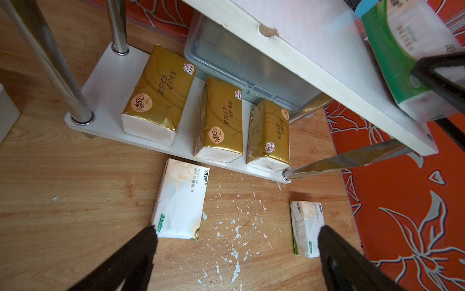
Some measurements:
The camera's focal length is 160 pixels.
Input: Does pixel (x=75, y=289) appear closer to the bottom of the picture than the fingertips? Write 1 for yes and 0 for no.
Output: 1.
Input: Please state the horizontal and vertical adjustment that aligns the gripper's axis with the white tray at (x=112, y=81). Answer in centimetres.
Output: Left: 23.8 centimetres; up: 4.2 centimetres.
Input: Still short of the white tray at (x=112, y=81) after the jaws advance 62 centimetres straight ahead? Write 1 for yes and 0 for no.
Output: 0
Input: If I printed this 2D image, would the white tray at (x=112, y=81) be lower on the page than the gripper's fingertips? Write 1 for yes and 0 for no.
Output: 0.
